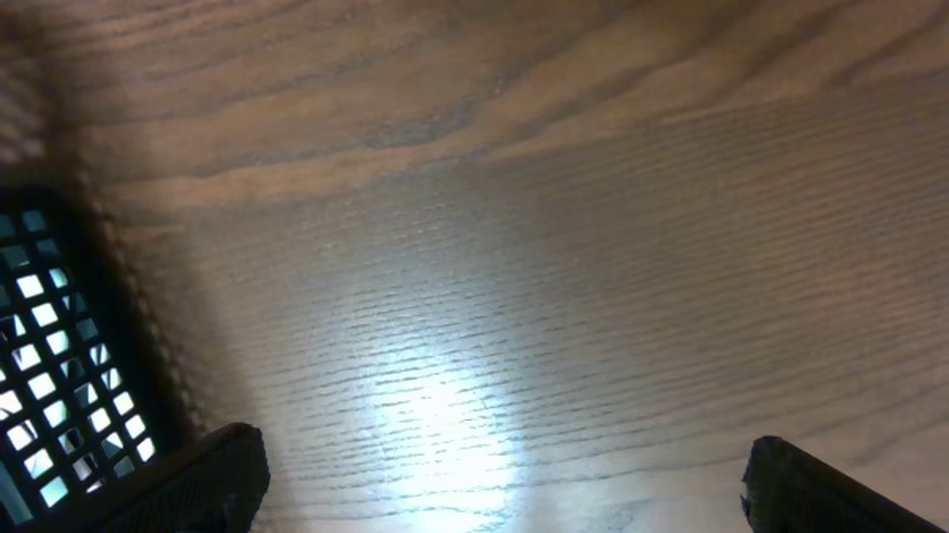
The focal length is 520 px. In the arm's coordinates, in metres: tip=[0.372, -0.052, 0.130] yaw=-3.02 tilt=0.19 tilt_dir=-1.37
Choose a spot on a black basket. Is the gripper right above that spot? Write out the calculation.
Black basket: pixel (89, 418)
Where the gripper would land: (508, 286)
Offset right in the picture ≈ -0.180 m
Offset up in the picture ≈ -0.053 m
Picture right, in the arm's axes = (cos(yaw), sin(yaw)) = (cos(-3.02), sin(-3.02)) = (-0.993, -0.121)
Picture up, in the arm's axes = (-sin(yaw), cos(yaw)) = (0.121, -0.993)
Move = offset right · picture right + offset up · picture up = -0.180 · (-0.993, -0.121) + (-0.053) · (0.121, -0.993) = (0.172, 0.074) m
New position = tip + move = (0.372, -0.052) + (0.172, 0.074) = (0.544, 0.022) m
Distance to move = √(0.172² + 0.074²) = 0.187 m
Lined up (within 0.02 m)? 0.187 ≥ 0.02, so no
